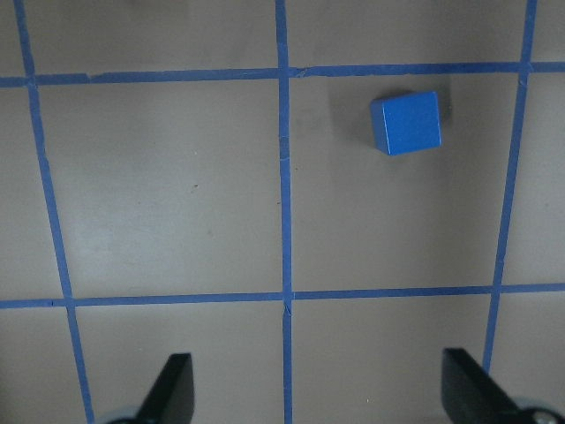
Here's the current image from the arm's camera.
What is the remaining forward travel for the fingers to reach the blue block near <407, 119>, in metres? 0.220 metres
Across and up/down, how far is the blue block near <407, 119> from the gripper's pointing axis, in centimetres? Right by 9.7 centimetres / up by 11.6 centimetres
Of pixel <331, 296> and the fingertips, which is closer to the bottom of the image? The fingertips
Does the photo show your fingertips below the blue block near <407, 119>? Yes
